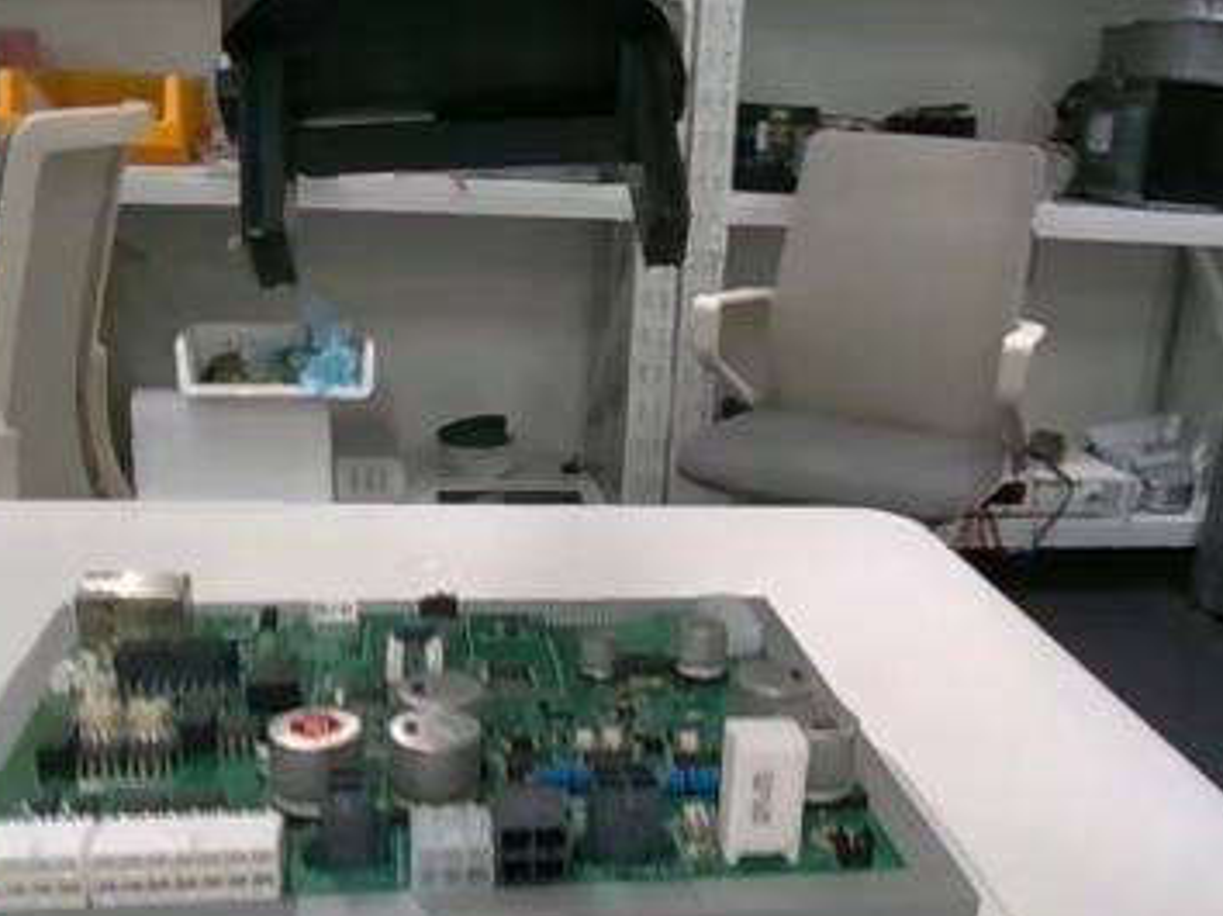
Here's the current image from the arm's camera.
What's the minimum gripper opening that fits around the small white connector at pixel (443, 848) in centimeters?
1.4 cm
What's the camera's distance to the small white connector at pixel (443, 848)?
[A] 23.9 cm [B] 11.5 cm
[A]
